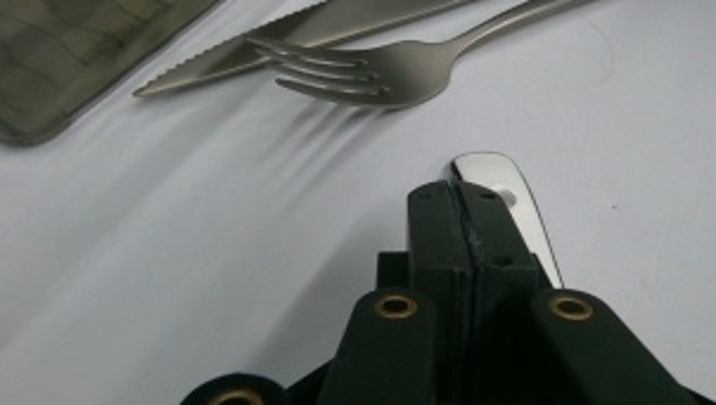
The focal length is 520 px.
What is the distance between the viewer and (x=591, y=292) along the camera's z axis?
12.2 centimetres

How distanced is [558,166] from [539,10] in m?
0.06

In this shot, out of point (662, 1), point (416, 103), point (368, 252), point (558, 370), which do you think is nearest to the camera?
point (558, 370)

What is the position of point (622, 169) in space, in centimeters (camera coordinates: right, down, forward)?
(7.5, -0.9, 14.0)

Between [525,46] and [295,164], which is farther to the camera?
[525,46]

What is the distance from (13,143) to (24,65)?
0.02 m

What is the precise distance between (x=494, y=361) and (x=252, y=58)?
11.0 cm

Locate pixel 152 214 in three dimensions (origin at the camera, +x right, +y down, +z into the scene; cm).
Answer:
(-4.9, 0.3, 12.9)

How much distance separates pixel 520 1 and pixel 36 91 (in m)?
0.14

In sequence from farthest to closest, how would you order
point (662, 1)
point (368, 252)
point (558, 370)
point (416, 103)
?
point (662, 1) > point (416, 103) > point (368, 252) > point (558, 370)

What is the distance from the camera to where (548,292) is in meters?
0.07

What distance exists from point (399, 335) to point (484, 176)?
0.07m

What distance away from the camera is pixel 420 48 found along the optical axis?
6.16 inches

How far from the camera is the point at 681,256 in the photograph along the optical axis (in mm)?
127

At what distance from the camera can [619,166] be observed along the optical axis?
0.14 m

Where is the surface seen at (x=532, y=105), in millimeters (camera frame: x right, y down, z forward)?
(52, -29, 150)

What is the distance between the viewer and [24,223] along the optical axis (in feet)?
0.42

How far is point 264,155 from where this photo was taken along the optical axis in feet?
0.45

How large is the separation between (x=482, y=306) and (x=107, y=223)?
0.09m

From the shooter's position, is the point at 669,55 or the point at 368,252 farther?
the point at 669,55

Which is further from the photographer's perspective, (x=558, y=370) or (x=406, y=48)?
(x=406, y=48)

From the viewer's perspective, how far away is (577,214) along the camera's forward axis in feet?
0.43

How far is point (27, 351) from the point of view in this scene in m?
0.11
